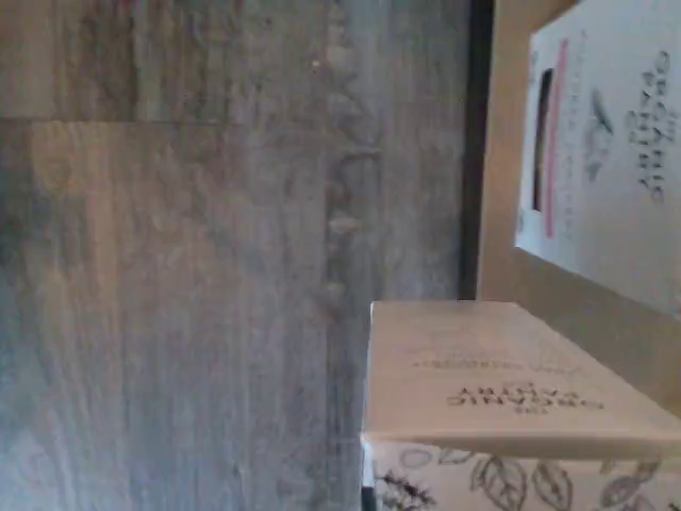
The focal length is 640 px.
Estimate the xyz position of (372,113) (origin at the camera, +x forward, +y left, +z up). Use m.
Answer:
(0.433, -0.016, 0.104)

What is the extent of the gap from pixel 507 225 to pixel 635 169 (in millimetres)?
152

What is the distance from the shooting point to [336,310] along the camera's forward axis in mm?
455

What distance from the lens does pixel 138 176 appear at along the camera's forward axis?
43.2 cm

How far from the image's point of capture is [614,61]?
24.4cm

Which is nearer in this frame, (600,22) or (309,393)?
(600,22)

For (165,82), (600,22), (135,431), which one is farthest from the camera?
(135,431)

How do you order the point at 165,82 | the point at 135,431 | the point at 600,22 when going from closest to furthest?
the point at 600,22 → the point at 165,82 → the point at 135,431

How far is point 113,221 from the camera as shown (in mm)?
436

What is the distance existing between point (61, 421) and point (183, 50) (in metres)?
0.271

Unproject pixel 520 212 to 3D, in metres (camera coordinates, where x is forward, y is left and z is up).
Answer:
(0.369, -0.098, 0.032)

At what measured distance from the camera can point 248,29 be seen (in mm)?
420

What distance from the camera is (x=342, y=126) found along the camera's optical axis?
1.421ft

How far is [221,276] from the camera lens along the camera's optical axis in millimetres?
446

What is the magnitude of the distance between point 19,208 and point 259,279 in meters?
0.165

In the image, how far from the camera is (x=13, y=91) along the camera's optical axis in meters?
0.419

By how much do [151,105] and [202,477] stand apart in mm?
265

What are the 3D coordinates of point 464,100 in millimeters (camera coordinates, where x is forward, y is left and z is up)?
(434, -77, 112)

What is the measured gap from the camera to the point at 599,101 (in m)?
0.257

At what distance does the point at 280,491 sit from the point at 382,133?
26.9 cm

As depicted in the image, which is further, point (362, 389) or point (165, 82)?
point (362, 389)

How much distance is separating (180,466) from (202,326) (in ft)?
0.350

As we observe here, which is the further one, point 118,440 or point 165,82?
point 118,440
